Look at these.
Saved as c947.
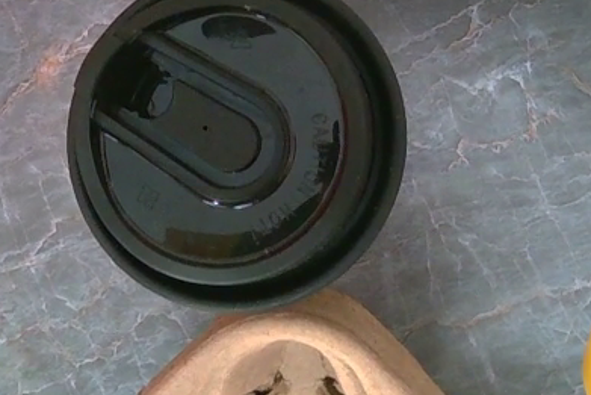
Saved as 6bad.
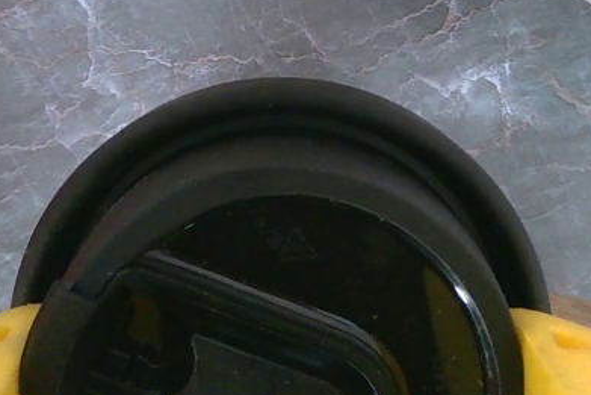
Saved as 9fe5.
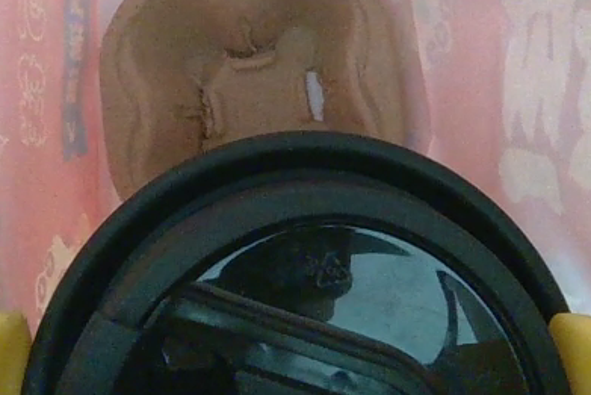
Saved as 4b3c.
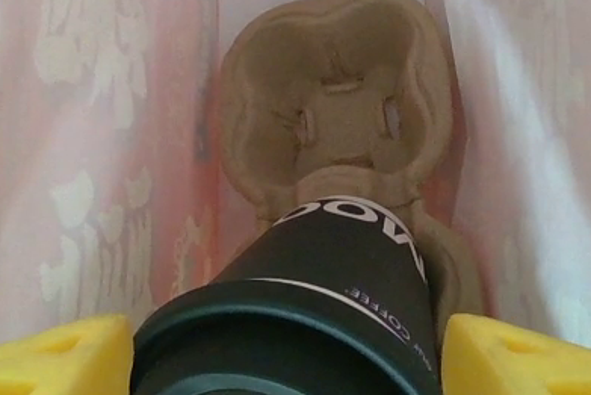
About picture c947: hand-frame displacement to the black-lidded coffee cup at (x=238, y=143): left by 0.5 inches; up by 0.3 inches; forward by 2.2 inches
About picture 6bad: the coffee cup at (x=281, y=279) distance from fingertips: 0.7 inches
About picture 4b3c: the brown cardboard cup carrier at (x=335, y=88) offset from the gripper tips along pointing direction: 7.5 inches
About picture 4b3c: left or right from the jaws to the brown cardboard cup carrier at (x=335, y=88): right
